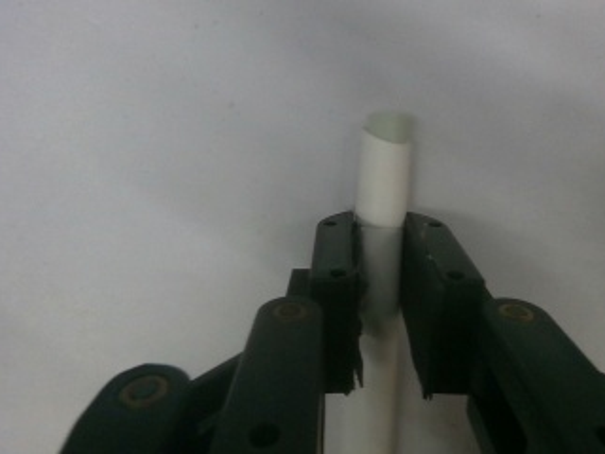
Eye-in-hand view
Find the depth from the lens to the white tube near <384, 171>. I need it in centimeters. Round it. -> Looks like 9 cm.
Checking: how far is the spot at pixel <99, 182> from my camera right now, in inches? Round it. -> Estimated at 5 in.
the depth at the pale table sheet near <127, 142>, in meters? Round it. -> Estimated at 0.12 m.
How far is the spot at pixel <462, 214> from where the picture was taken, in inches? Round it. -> The depth is 4 in.
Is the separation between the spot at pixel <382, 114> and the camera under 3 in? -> no
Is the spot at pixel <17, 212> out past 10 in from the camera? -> no
